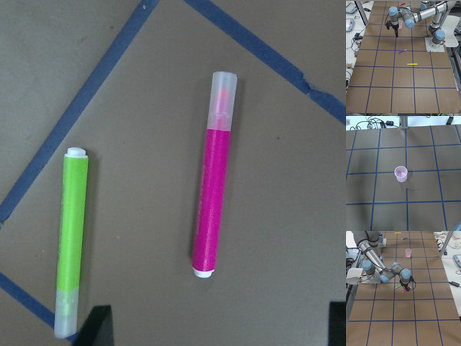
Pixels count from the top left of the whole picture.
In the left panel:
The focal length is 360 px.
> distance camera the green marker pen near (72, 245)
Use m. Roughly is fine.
approx. 0.24 metres
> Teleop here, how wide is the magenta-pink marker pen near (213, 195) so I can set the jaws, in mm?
approx. 15 millimetres
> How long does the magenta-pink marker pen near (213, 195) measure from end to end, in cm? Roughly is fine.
approx. 13 centimetres
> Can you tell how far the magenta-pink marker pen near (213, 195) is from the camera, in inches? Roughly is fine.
approx. 9 inches
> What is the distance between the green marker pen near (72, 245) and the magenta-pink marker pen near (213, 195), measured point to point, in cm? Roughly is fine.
approx. 10 centimetres
